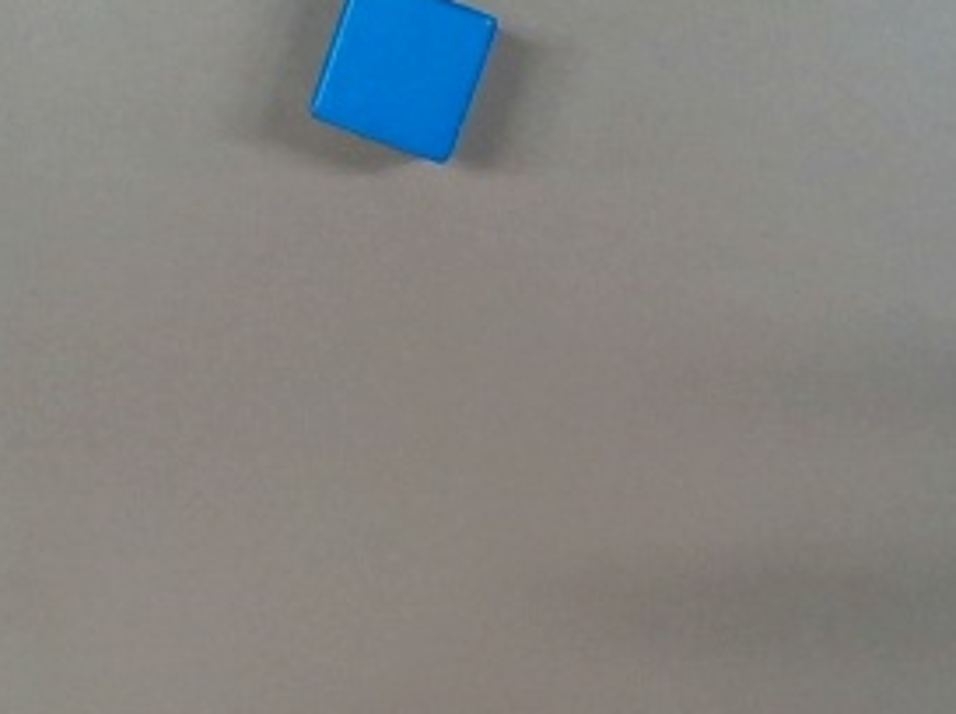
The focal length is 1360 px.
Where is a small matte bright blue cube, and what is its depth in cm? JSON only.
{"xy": [411, 50], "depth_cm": 44.3}
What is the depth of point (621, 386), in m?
0.527
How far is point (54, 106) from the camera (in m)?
0.496
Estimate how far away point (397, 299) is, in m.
0.516
